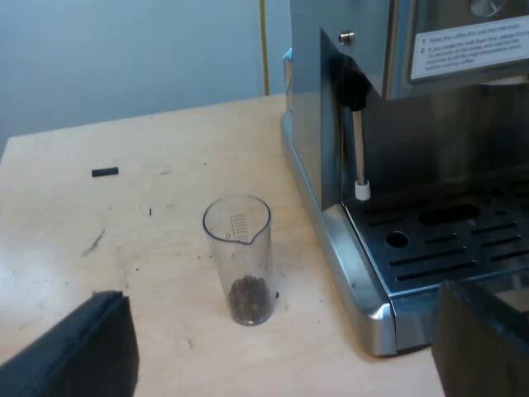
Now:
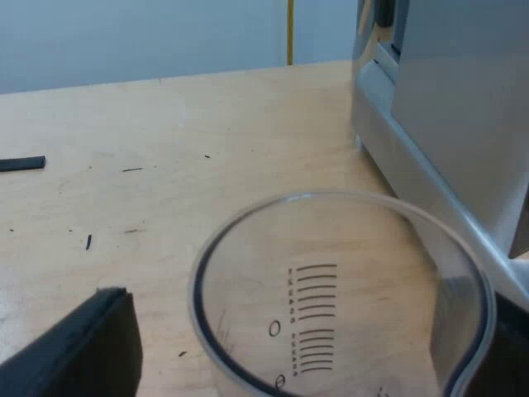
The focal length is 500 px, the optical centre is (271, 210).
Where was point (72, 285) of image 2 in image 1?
[146, 232]
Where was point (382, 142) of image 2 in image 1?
[290, 157]
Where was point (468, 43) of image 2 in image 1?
[306, 127]
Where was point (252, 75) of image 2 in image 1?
[229, 107]
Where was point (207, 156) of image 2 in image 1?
[204, 163]
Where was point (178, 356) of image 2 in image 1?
[197, 258]
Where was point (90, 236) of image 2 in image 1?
[150, 209]
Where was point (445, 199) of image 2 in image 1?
[306, 188]
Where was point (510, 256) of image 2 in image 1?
[322, 210]
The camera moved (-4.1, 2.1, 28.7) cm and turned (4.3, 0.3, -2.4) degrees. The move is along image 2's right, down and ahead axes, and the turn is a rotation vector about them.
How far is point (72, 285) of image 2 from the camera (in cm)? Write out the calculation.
Same point in image 1: (146, 232)
Lens distortion: small
Corrected for the turn = (146, 232) rotated by (-4.3, -0.3, 2.4) degrees = (141, 264)
Parallax in x = 141 - 72 = 69 px
Pixels from centre = 141 - 271 = -130 px
Depth = (focal length * move right - pixels from centre * move ahead) / parallax = (500 * (-4.1) - (-130) * 28.7) / 69 = (-2050 - (-3731)) / 69 = 1681 / 69 = 24.4 cm
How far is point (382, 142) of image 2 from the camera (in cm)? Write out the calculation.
Same point in image 1: (290, 157)
Lens distortion: small
Corrected for the turn = (290, 157) rotated by (-4.3, -0.3, 2.4) degrees = (289, 195)
Parallax in x = 289 - 382 = -93 px
Pixels from centre = 289 - 271 = 18 px
Depth = (focal length * move right - pixels from centre * move ahead) / parallax = (500 * (-4.1) - 18 * 28.7) / (-93) = (-2050 - 516.6) / (-93) = -2566.6 / (-93) = 27.6 cm
